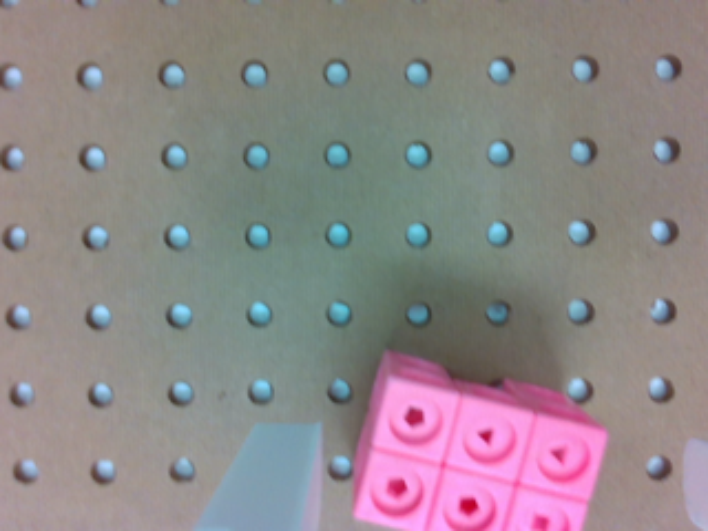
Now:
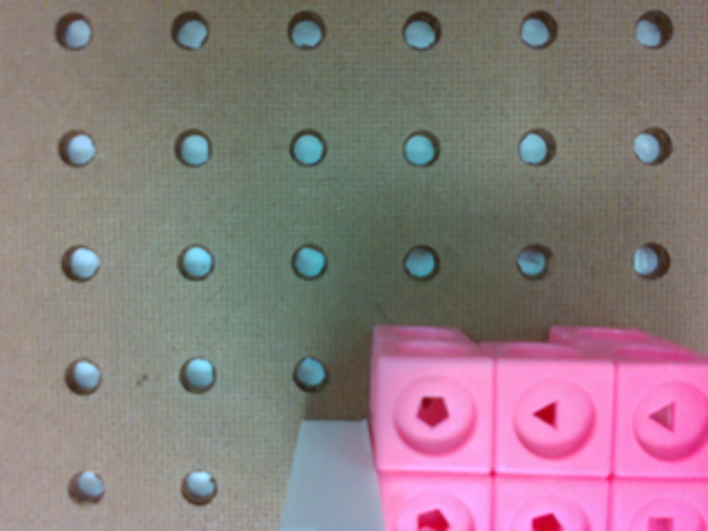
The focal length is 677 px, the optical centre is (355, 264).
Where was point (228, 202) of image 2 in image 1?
[282, 272]
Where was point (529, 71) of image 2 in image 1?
[494, 181]
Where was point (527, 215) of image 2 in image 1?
[493, 282]
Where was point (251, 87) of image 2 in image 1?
[298, 192]
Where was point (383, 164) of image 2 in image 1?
[391, 246]
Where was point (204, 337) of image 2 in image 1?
[265, 367]
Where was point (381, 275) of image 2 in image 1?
[389, 323]
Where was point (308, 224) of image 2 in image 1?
[338, 288]
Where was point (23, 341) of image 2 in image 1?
[139, 370]
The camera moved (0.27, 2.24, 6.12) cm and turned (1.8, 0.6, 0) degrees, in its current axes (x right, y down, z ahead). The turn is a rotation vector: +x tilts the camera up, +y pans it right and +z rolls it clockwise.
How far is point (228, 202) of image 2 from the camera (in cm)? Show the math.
In image 1: (282, 272)
Lens distortion: small
Corrected for the turn = (282, 272) rotated by (-1.8, -0.6, 0) degrees = (275, 293)
Disparity in y = 293 − 202 = 91 px
Pixels from centre = 293 − 264 = 29 px
Depth = (focal length × move down − pixels from centre × move ahead) / disparity = (677 × 2.24 − 29 × 6.12) / 91 = (1516.48 − 177.48) / 91 = 1339 / 91 = 14.7 cm
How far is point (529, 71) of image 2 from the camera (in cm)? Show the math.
In image 1: (494, 181)
Lens distortion: small
Corrected for the turn = (494, 181) rotated by (-1.8, -0.6, 0) degrees = (486, 203)
Disparity in y = 203 − 71 = 132 px
Pixels from centre = 203 − 264 = -61 px
Depth = (focal length × move down − pixels from centre × move ahead) / disparity = (677 × 2.24 − (-61) × 6.12) / 132 = (1516.48 − (-373.32)) / 132 = 1889.8 / 132 = 14.3 cm
